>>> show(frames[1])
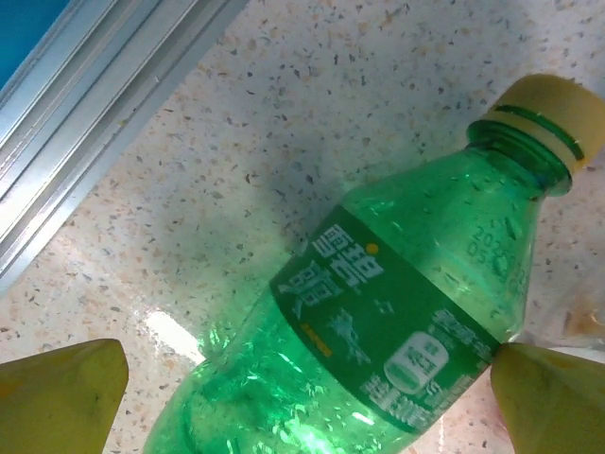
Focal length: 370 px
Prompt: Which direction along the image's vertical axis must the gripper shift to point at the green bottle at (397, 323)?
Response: up

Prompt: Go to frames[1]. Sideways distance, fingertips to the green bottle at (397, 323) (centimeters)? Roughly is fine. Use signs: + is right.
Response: 2

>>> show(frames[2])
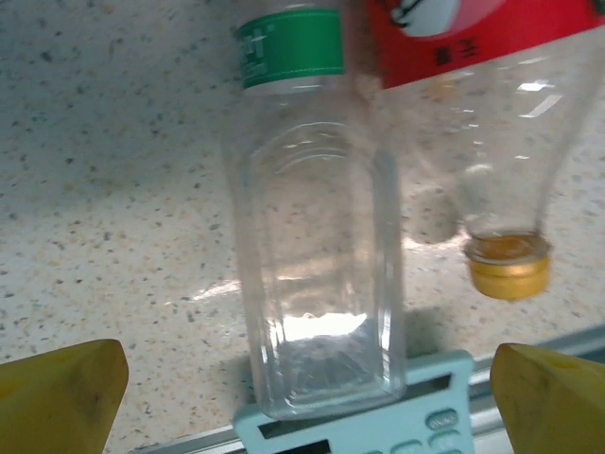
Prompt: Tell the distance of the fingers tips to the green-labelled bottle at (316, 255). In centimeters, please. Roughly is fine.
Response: 9

